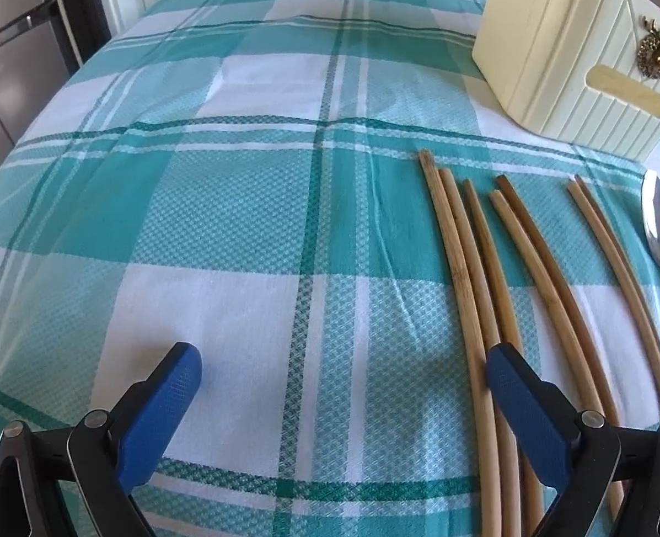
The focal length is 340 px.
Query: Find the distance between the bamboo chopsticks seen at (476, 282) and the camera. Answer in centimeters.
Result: 12.9cm
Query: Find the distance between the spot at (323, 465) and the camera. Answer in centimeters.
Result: 9.7cm
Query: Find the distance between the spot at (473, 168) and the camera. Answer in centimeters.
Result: 16.4cm
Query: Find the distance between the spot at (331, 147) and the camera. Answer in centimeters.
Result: 16.6cm
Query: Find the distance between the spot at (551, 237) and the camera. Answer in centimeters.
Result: 14.4cm
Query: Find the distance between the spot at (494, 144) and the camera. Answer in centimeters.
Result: 17.5cm
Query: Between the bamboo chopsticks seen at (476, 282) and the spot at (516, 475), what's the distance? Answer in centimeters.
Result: 7.8cm
